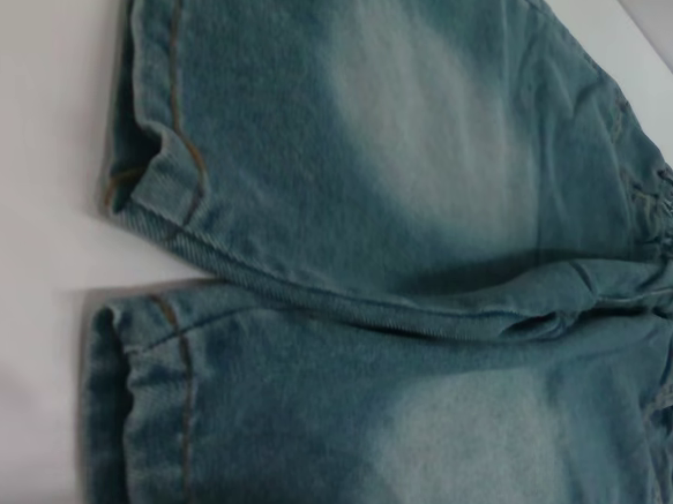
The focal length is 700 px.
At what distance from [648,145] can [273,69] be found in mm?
409

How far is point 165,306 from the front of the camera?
0.176 m

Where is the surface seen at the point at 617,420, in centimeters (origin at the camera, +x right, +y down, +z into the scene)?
(17.0, 10.2, 42.8)

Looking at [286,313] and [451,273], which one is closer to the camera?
[286,313]

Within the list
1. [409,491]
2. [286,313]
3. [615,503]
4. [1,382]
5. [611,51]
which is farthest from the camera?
[611,51]

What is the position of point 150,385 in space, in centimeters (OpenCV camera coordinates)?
(-4.4, 3.2, 16.6)

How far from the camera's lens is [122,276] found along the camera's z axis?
177 mm

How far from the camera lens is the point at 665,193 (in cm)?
56.5

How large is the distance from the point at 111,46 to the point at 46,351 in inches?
3.17

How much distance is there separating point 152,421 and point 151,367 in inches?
0.51

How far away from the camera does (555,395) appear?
367mm

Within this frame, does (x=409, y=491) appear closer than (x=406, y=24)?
Yes

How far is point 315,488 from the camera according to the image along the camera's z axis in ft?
0.707

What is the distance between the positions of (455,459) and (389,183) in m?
0.114

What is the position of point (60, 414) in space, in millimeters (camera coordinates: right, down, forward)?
(-62, 37, 160)

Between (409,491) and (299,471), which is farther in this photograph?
(409,491)

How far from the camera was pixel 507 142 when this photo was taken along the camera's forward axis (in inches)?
14.53

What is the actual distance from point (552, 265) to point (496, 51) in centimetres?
12.0

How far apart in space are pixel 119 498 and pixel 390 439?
11.0 cm

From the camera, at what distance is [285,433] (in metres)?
0.208

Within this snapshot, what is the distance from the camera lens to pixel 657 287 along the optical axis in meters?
0.462

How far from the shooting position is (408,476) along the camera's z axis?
255mm

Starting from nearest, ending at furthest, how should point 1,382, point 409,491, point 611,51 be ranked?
point 1,382 → point 409,491 → point 611,51
